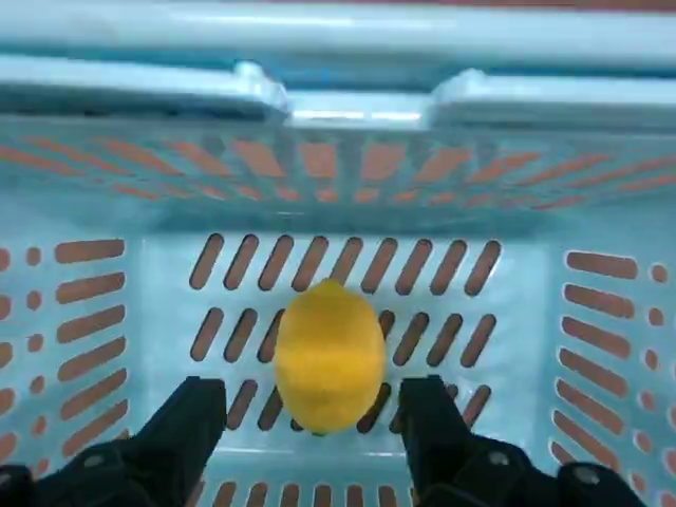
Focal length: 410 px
Prompt: gripper aperture needed for the yellow fruit? [cm]
Response: approx. 6.1 centimetres

Prompt: Please tell me the depth of the yellow fruit as seen from the camera. [cm]
Response: approx. 20.7 centimetres

